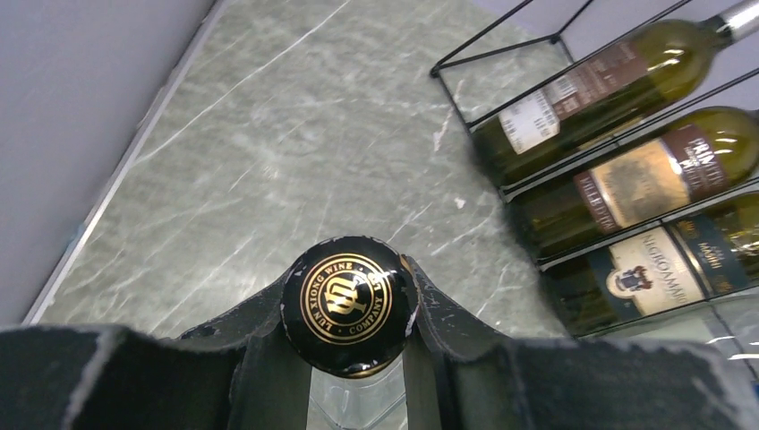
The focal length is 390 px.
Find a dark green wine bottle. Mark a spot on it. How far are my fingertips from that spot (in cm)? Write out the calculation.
Where the fingertips would meet: pixel (362, 262), depth ~ 14.9 cm
Dark green wine bottle: pixel (694, 157), depth ~ 31.5 cm
Forward = object depth - fingertip depth = 31.5 - 14.9 = 16.6 cm
Right of the fingertips ~ 26.6 cm
Down from the fingertips ~ -6.7 cm
Total distance = sqrt(forward**2 + right**2 + down**2) = sqrt(16.6**2 + 26.6**2 + (-6.7)**2) = 32.1 cm
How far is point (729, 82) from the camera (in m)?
0.337
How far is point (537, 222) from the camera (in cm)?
38.8
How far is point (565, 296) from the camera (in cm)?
38.0
